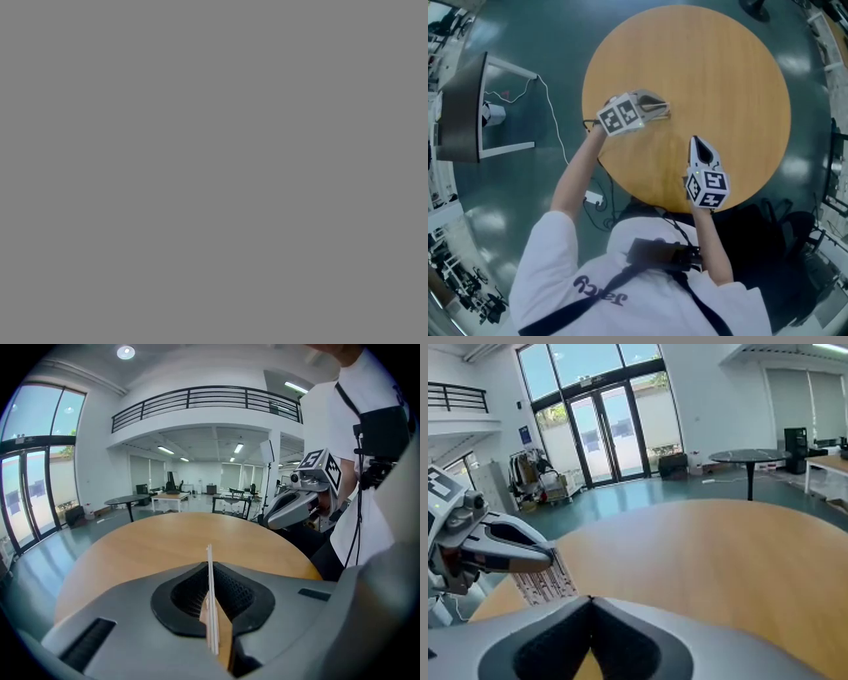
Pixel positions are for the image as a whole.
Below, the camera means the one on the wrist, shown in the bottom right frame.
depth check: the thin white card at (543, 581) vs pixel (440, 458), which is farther Pixel (440, 458).
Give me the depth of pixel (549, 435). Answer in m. 3.745 m.
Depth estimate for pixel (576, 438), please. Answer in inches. 149.5 in.
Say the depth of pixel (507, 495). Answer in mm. 3907 mm.
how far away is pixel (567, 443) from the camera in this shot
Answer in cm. 385.7 cm.
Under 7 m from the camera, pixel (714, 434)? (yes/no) Yes.
